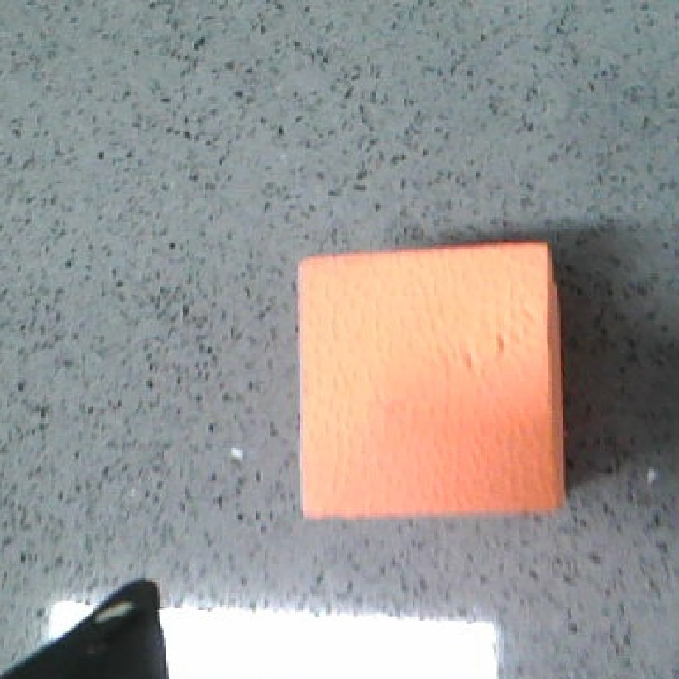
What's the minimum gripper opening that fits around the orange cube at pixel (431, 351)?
About 6.1 centimeters
